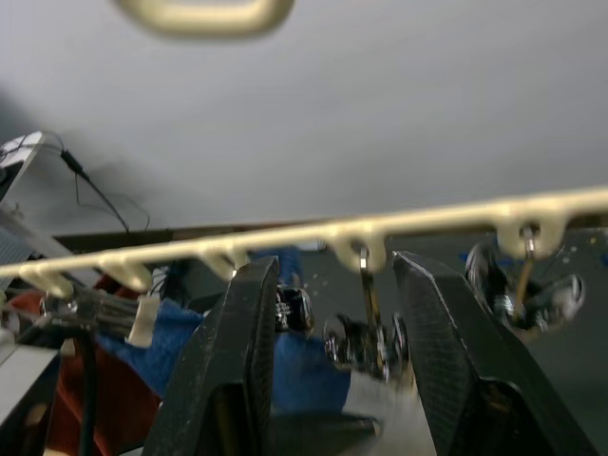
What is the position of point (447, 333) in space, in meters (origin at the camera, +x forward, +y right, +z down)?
(0.070, 0.028, 0.020)

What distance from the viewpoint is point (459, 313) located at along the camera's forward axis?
0.070 metres

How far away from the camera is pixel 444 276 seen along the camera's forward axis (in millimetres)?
80

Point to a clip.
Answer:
[366, 332]

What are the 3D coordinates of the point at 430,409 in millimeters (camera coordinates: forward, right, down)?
(75, 26, 37)

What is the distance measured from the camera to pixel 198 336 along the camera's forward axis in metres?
0.070

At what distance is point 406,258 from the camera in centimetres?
9.6

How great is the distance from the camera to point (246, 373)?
6.2 cm

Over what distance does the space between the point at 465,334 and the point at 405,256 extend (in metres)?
0.033

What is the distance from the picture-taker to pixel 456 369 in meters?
0.066

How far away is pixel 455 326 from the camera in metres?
0.068

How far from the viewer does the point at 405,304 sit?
9.6 centimetres
